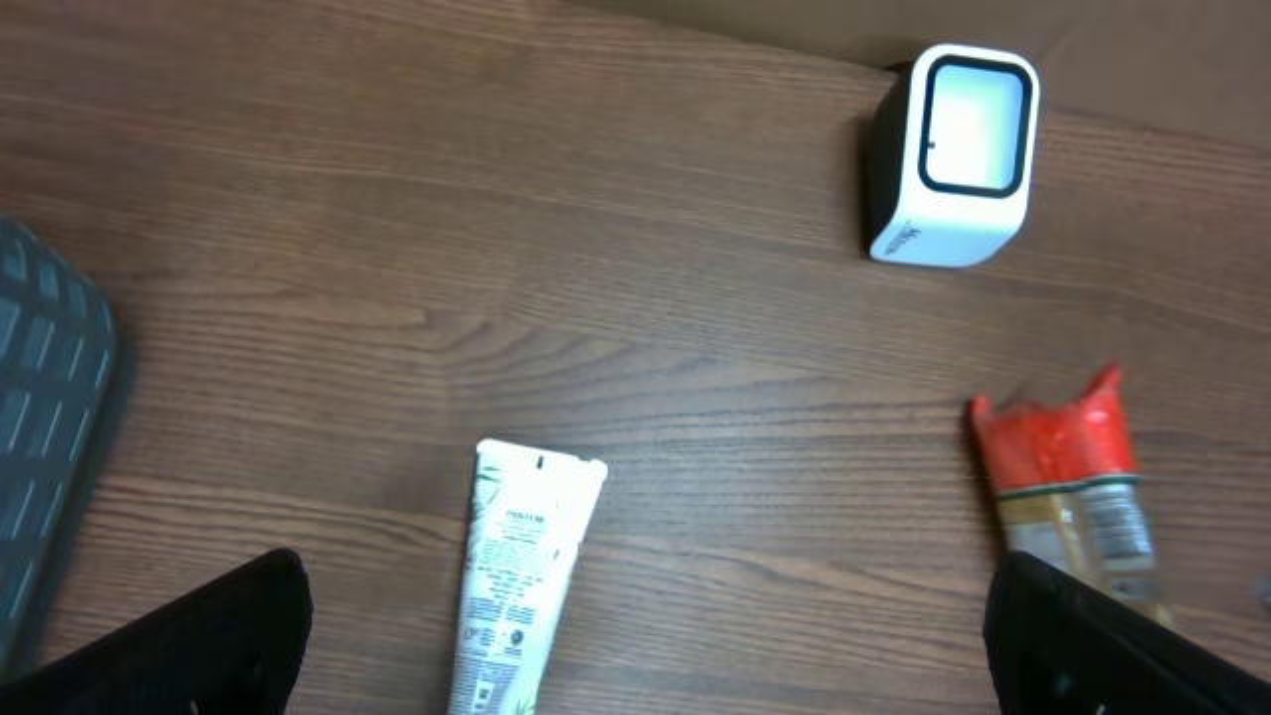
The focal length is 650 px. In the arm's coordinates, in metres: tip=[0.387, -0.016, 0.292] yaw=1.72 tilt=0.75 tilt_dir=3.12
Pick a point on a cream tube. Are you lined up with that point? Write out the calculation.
Cream tube: pixel (521, 576)
Spot straight below the gripper: (556, 553)
Gap right in the image ≈ -0.019 m
Gap up in the image ≈ -0.011 m
Image right, in the arm's axes = (cos(yaw), sin(yaw)) = (cos(1.72), sin(1.72)) = (-0.149, 0.989)
Image up, in the arm's axes = (-sin(yaw), cos(yaw)) = (-0.989, -0.149)
Move = gap right × image right + gap up × image up = -0.019 × (-0.149, 0.989) + (-0.011) × (-0.989, -0.149) = (0.014, -0.017) m
Goal = tip + move = (0.387, -0.016) + (0.014, -0.017) = (0.401, -0.033) m
Distance to move = √(0.014² + (-0.017)²) = 0.022 m
Lined up (within 0.02 m)? 0.022 ≥ 0.02, so no
